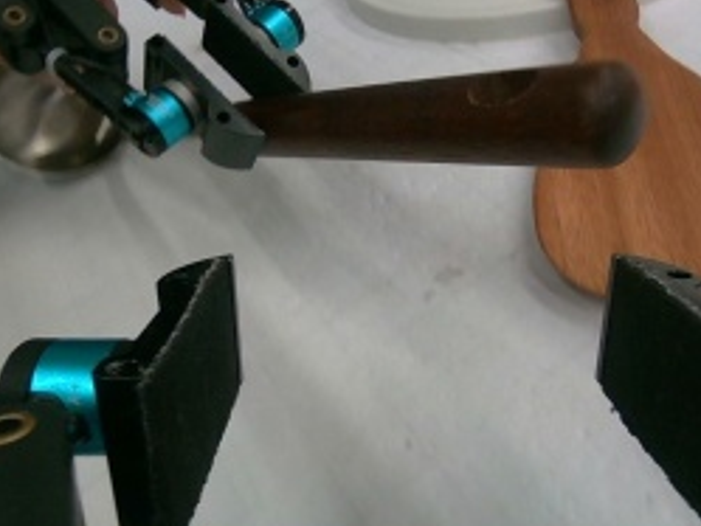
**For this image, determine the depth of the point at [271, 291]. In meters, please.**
roughly 0.211 m

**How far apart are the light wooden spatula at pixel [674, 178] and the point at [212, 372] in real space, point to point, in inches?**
roughly 6.0 in

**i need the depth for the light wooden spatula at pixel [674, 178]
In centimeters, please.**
roughly 18.2 cm

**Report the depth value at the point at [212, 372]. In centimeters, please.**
roughly 9.2 cm

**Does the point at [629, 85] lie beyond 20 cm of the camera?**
no

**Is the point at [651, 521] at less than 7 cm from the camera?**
no

